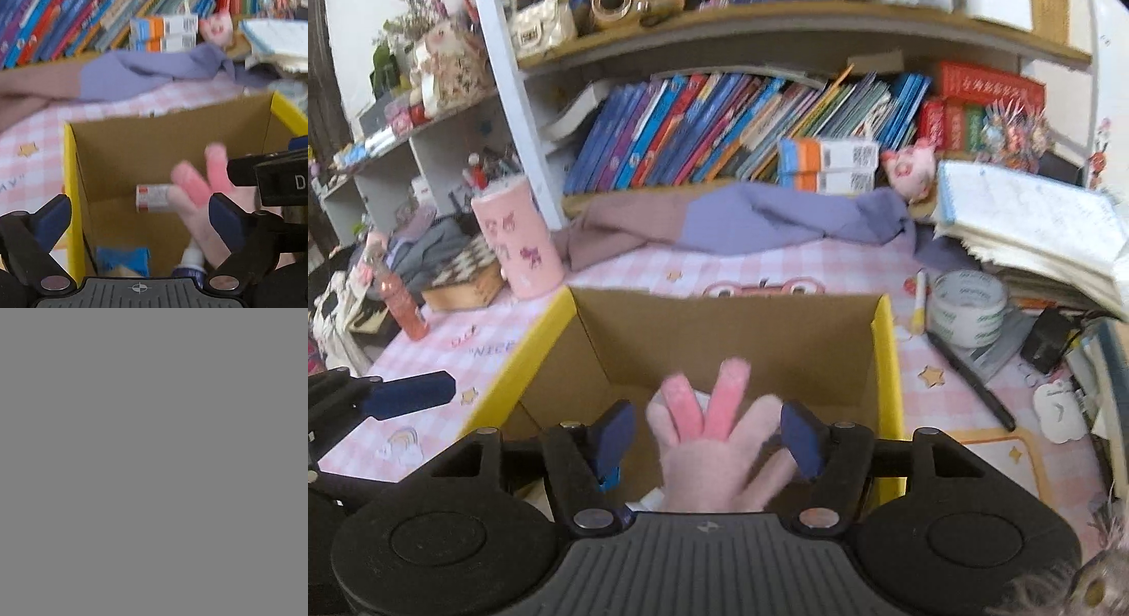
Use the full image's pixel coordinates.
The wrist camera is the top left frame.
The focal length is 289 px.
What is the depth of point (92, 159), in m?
0.30
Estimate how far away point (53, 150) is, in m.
0.44
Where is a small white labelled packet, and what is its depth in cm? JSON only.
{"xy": [152, 197], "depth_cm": 32.8}
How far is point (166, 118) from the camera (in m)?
0.30
